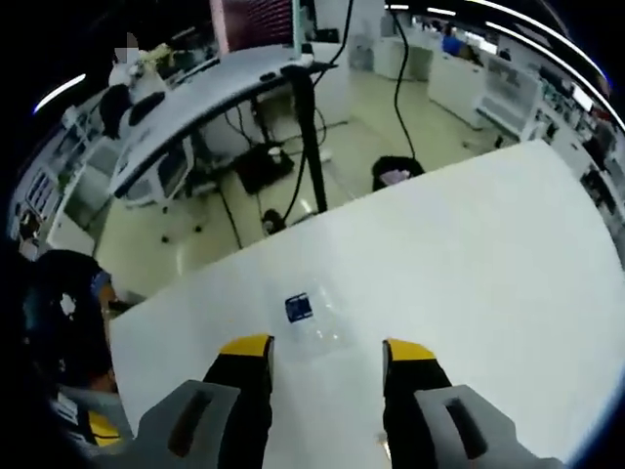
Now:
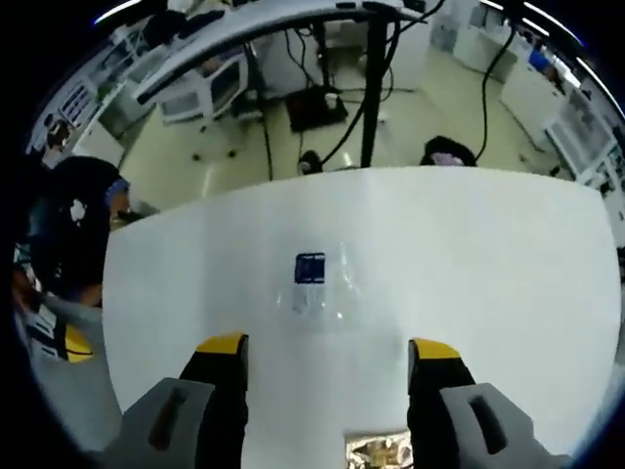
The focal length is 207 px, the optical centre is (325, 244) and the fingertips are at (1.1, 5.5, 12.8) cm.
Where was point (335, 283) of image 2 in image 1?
[322, 312]
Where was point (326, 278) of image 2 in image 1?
[314, 311]
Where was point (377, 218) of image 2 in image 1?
[341, 251]
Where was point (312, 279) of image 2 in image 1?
[302, 315]
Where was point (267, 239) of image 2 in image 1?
[252, 297]
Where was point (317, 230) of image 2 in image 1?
[295, 275]
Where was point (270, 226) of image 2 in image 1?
[253, 284]
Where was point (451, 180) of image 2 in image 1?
[403, 194]
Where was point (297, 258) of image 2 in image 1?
[285, 303]
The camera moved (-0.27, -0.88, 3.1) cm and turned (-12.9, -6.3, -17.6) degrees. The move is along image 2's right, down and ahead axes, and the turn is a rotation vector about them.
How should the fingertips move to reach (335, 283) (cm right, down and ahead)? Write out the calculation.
In image 1: (322, 312)
Lens distortion: too large to triangulate
Estimated depth ≈ 14.4 cm
Right of the camera = (x - centre x) * depth / focal length = (335 - 325) * 14.4 / 207 = 0.7 cm
Down from the camera = (y - centre y) * depth / focal length = (283 - 244) * 14.4 / 207 = 2.7 cm
From the fingertips = (right, down, depth) - fingertips = (0.7, 2.7, 14.4) - (1.1, 5.5, 12.8) = (-0.4, -2.8, 1.6) cm
Between the fingers? no
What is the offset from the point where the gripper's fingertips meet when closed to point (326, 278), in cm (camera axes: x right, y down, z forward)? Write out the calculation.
In image 1: (314, 311)
Lens distortion: too large to triangulate
Estimated depth ≈ 14.5 cm
Right of the camera = (x - centre x) * depth / focal length = (326 - 325) * 14.5 / 207 = 0.1 cm
Down from the camera = (y - centre y) * depth / focal length = (278 - 244) * 14.5 / 207 = 2.4 cm
From the fingertips = (right, down, depth) - fingertips = (0.1, 2.4, 14.5) - (1.1, 5.5, 12.8) = (-1.0, -3.1, 1.7) cm
Between the fingers? no
